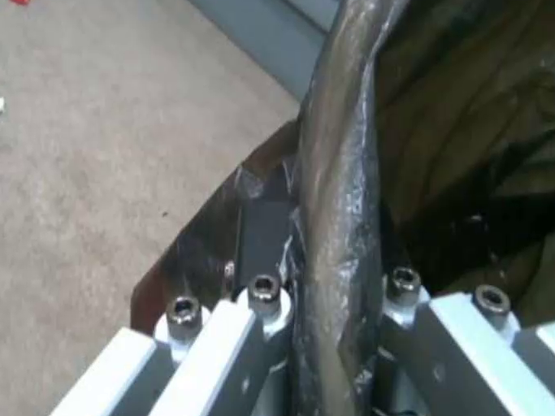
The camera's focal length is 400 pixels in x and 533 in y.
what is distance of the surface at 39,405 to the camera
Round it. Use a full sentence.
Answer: From the lens, the surface at 39,405 is about 44 cm away.
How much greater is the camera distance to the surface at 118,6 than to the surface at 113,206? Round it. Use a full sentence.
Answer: The depth gap between the surface at 113,206 and the farther surface at 118,6 is 45 cm.
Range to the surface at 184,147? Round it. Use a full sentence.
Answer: The picture puts the surface at 184,147 at a depth of 81 cm.
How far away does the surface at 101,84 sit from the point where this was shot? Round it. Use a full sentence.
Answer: The surface at 101,84 lies at roughly 84 cm from the camera.
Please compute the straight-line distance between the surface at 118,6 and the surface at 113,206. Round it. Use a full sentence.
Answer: From the surface at 118,6 to the surface at 113,206 it is 65 cm.
